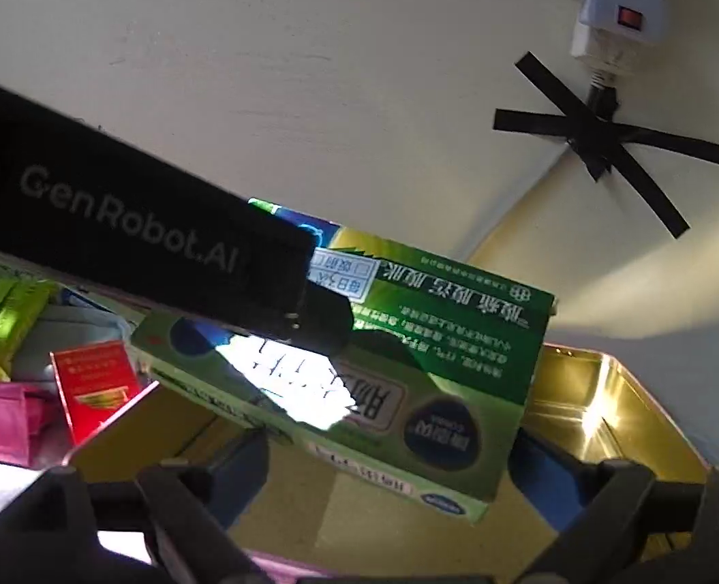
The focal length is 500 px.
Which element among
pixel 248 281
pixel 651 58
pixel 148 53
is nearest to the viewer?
pixel 248 281

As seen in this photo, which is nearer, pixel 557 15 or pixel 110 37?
pixel 557 15

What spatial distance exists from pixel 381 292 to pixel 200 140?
35.4 cm

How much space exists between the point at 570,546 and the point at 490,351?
0.07 m

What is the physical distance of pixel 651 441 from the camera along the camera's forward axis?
0.29 metres

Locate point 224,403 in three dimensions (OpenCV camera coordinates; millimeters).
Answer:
(-35, 28, 126)

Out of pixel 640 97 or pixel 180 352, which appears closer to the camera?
pixel 180 352

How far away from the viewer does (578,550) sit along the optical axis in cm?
6.0

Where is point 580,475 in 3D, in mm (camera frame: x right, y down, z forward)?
(44, 37, 91)

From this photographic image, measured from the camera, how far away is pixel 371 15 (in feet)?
1.25

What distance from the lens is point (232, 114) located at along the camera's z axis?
0.42m

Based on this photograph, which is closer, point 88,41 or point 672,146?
point 672,146

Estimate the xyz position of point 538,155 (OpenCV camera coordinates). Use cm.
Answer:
(14.5, -11.3, 39.1)

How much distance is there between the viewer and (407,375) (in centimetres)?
12.2

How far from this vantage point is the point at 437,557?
24.3 centimetres

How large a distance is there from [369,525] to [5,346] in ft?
0.92

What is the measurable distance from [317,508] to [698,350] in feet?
1.25

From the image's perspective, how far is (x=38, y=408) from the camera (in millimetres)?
279

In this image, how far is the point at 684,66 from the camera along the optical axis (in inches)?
13.73

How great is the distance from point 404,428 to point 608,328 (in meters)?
0.37

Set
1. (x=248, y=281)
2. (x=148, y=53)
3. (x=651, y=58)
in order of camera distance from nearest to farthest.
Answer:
1. (x=248, y=281)
2. (x=651, y=58)
3. (x=148, y=53)

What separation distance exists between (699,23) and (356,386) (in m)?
0.46

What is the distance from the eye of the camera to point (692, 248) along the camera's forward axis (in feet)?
1.27
